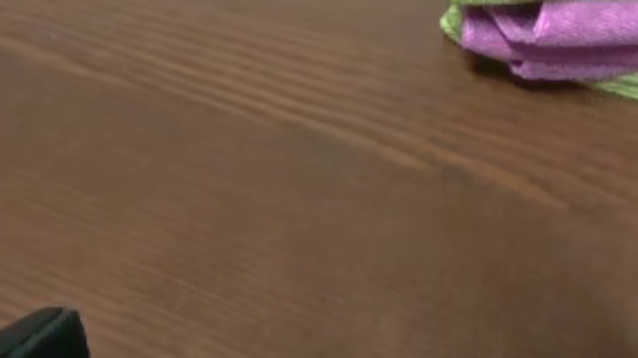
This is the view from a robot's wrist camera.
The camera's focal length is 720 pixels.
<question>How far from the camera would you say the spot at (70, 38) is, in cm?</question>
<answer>Around 41.6 centimetres</answer>
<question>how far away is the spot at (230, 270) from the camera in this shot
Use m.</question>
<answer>Around 0.299 metres</answer>
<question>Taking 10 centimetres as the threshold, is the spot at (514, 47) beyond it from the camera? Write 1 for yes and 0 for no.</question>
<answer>1</answer>
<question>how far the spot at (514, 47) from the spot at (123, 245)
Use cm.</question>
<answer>Around 19.0 centimetres</answer>
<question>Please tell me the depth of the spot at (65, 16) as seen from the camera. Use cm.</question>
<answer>Around 43.1 centimetres</answer>
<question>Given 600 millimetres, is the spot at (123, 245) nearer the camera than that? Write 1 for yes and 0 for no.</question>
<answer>1</answer>
